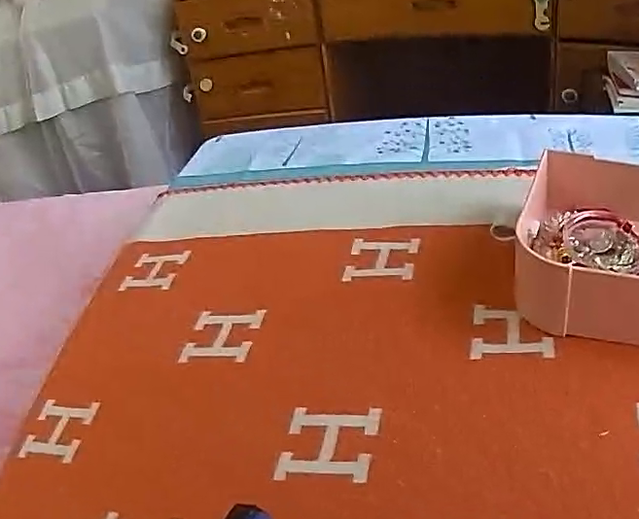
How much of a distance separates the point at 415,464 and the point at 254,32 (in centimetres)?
121.7

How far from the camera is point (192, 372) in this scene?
1.129 ft

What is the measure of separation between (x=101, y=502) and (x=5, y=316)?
0.51 metres

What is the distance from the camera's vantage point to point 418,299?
35.5 centimetres

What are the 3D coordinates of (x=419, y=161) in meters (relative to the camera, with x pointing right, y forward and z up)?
(0.083, 0.502, 0.084)

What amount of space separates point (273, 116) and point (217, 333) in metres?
1.12

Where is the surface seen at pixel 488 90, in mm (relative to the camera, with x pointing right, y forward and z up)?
(418, 1471, 448)

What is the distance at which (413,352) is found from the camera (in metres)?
0.32

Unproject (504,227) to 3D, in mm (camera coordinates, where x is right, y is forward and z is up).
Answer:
(126, 397, 23)

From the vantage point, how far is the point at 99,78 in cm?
133.5

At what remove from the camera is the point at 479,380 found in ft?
0.96

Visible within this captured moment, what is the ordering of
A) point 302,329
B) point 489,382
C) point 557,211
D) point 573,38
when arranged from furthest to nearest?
point 573,38
point 557,211
point 302,329
point 489,382

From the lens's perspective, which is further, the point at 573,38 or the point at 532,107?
the point at 532,107

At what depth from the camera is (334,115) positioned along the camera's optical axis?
4.541 feet

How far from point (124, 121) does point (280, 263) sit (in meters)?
1.14

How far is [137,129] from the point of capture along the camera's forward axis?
141.9cm

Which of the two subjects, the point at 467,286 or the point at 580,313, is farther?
the point at 467,286

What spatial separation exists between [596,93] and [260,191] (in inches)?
37.86

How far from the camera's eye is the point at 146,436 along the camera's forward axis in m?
0.31

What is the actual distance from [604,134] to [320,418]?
382 millimetres

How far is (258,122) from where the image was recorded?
1.43m

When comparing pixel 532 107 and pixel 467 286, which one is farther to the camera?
pixel 532 107

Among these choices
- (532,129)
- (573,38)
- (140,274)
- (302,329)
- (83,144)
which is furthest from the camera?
(83,144)
